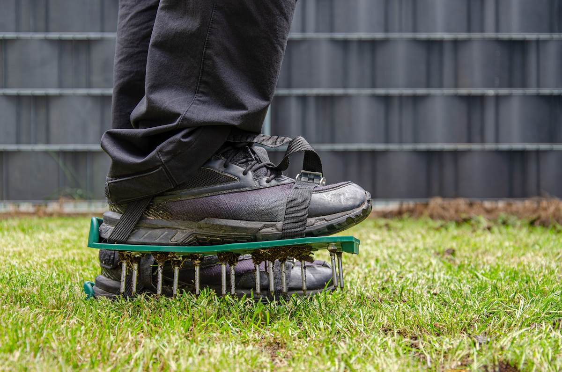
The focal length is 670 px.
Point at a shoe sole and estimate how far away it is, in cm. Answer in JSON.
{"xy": [227, 229], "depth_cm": 74.0}
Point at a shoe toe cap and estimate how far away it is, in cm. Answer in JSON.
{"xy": [337, 199], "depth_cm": 73.4}
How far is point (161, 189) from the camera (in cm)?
74.2
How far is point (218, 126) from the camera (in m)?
0.736
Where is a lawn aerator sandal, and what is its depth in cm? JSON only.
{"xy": [235, 232], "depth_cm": 73.9}
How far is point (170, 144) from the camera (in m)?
0.723
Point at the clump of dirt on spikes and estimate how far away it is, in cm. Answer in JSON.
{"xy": [283, 254], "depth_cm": 72.8}
